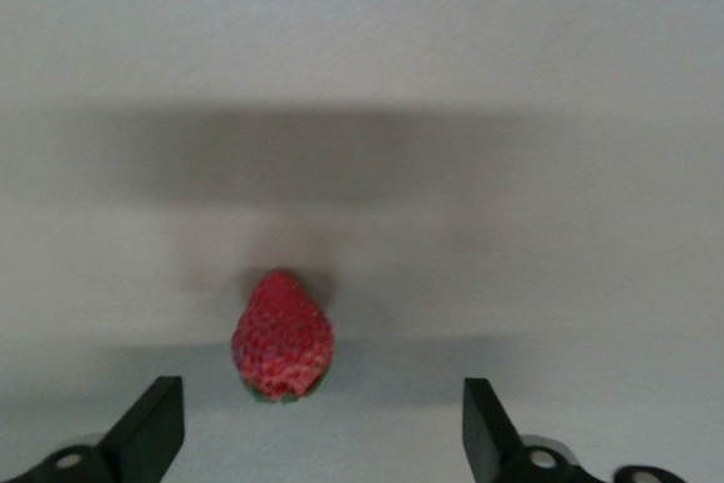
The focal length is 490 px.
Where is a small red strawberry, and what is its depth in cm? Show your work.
Pixel: (282, 344)
Edge pixels: (259, 391), (307, 294)
Apparent size = √((307 − 259)² + (391 − 294)²) = 108 px
Real size ≈ 3.0 cm
Distance = focal length × real size ÷ apparent size = 490 × 3.0 ÷ 108 = 13.6 cm
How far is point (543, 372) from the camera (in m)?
0.18
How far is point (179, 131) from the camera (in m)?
0.14
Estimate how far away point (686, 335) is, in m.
0.18
